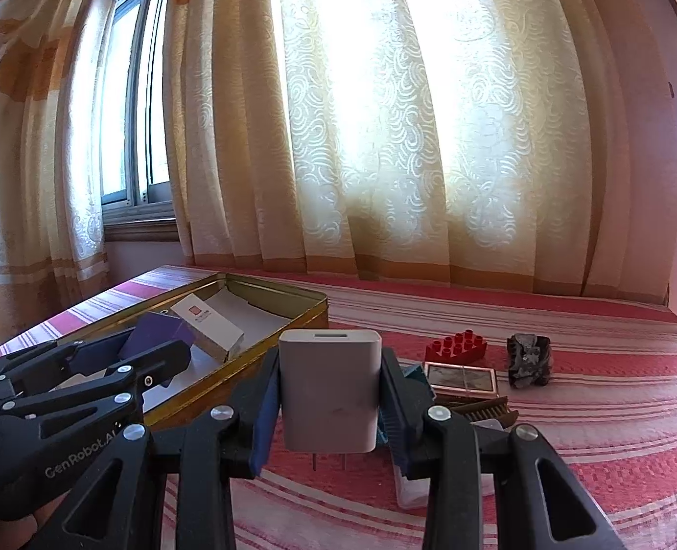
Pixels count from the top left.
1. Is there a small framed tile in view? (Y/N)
Y
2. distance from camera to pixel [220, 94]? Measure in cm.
46.5
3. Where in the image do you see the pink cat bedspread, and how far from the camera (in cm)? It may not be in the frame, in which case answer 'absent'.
absent
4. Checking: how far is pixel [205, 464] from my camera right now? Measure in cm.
5.5
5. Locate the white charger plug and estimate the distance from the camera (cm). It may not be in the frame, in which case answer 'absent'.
[329, 389], 10.3cm
